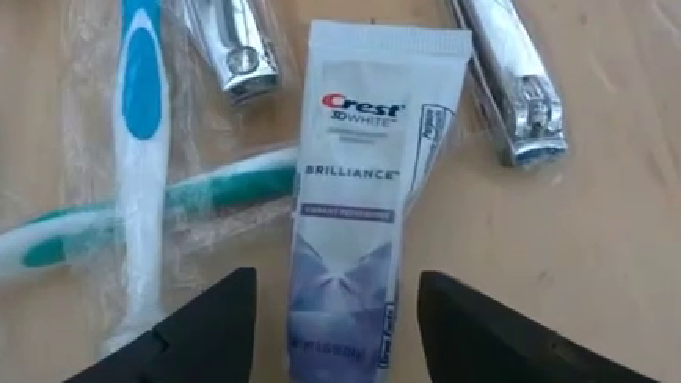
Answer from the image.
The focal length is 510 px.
**In the wrist view, how should the gripper be shifted to sit in line with the toothbrush at (140, 88)?
Options: 4.9 centimeters left and 3.8 centimeters down | 4.9 centimeters left and 3.8 centimeters up | 4.9 centimeters right and 3.8 centimeters up | 4.9 centimeters right and 3.8 centimeters down**
4.9 centimeters left and 3.8 centimeters up

**what correction lines the end effector up with the tube at (355, 231)? horizontal and vertical**
0.0 centimeters right and 1.5 centimeters up

**How much more must the gripper move forward for its fingers to be level with the toothbrush at (140, 88)?
Options: 5.8 centimeters | 2.8 centimeters**
2.8 centimeters

